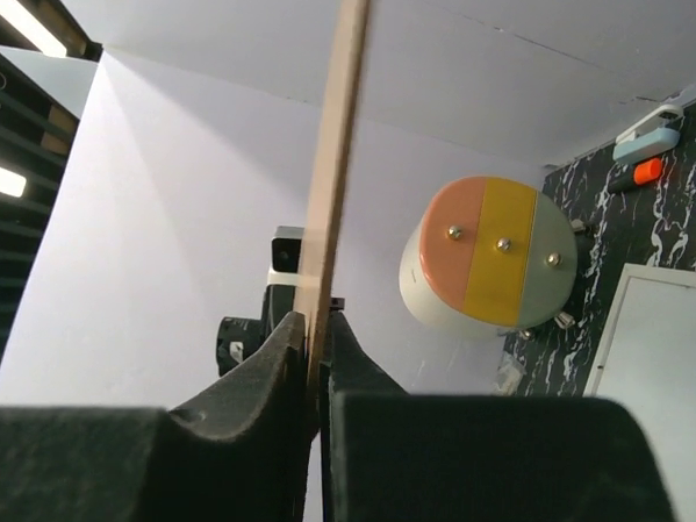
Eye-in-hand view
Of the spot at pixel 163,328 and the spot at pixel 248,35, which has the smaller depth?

The spot at pixel 248,35.

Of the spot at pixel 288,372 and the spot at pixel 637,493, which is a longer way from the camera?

The spot at pixel 288,372.

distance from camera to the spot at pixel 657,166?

About 636 millimeters.

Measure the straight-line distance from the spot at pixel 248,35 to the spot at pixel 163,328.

About 569 millimeters.

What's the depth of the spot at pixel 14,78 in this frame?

About 2635 millimeters.

